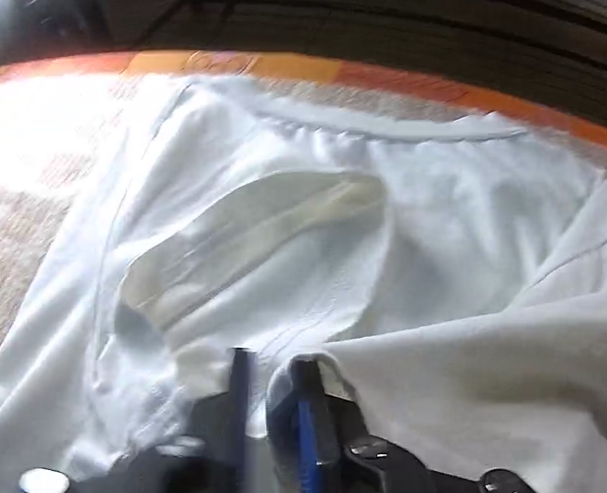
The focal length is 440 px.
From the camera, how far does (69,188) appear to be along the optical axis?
8.75 inches

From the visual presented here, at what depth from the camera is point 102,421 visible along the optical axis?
13.7cm

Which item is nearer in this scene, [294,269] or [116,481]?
[116,481]

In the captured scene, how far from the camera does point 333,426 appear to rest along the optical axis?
8.7 centimetres

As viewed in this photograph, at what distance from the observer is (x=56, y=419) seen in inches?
5.55

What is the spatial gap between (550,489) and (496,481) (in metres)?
0.08

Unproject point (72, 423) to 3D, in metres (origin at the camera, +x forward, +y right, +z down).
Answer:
(0.141, -0.085, 0.067)

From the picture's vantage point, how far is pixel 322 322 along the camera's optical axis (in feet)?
0.51

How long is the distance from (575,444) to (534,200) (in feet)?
0.34

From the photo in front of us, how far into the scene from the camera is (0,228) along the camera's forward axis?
215mm

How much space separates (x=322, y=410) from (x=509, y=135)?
0.17 metres

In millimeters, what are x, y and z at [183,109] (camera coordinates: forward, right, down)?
(221, -63, -73)

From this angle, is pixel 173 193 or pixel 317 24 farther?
pixel 317 24

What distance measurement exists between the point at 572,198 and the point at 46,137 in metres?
0.31

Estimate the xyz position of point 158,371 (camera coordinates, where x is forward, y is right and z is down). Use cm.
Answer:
(14.5, -5.0, 4.4)

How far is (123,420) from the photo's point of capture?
0.13m

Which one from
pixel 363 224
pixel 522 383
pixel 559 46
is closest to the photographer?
pixel 522 383

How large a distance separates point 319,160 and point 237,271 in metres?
0.07

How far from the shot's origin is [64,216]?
8.30 inches

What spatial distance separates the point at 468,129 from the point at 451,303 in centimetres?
9.2

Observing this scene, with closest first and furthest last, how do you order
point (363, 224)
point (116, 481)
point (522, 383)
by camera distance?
point (116, 481) < point (522, 383) < point (363, 224)

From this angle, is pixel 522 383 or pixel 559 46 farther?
pixel 559 46

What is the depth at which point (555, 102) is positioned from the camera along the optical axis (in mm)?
661
